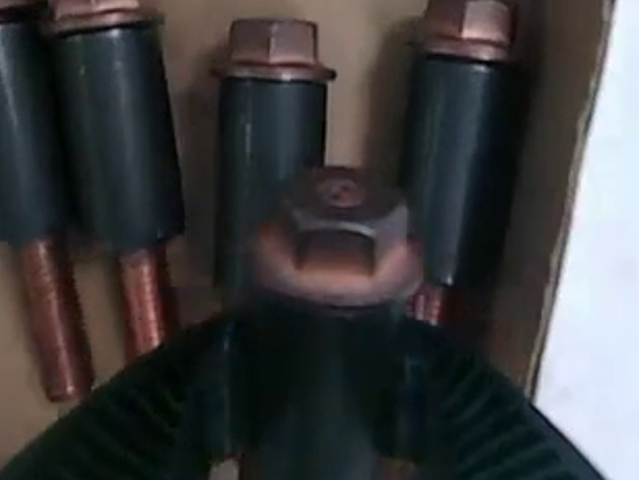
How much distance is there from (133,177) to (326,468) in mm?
62

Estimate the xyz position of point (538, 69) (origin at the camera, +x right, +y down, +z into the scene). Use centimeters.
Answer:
(3.6, -2.8, 15.2)

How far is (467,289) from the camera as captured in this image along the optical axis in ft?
0.524

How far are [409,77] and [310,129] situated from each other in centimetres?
2.2

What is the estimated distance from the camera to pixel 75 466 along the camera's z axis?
97mm

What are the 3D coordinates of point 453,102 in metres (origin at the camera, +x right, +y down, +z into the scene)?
(0.022, -0.022, 0.150)

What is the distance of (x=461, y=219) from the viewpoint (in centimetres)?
15.1

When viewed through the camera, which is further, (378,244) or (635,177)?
(635,177)

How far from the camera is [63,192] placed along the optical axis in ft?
0.530

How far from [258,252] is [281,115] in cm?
4.9

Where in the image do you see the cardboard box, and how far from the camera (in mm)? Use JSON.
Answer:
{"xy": [584, 1], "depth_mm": 136}

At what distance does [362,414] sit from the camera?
0.114 m

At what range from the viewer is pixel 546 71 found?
14.8cm

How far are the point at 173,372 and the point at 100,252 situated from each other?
2.55 inches

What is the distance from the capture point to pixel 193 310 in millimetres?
171

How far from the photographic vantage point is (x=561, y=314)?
16.8cm
